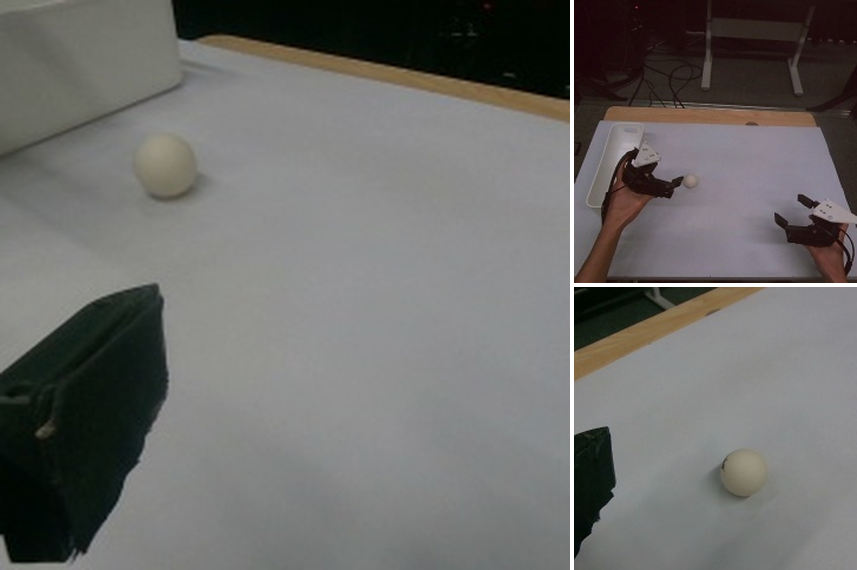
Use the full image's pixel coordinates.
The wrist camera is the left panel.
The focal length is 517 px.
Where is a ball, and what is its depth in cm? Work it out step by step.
Location: (163, 163)
Endpoints: (165, 134), (165, 198)
Size in the image = 198 - 134 = 64 px
Physical size ~ 4.0 cm
Distance from the camera = focal length * physical size / size in the image = 517 * 4.0 / 64 = 32.3 cm
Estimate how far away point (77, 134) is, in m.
0.419
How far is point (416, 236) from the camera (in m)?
0.293
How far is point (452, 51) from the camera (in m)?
1.785
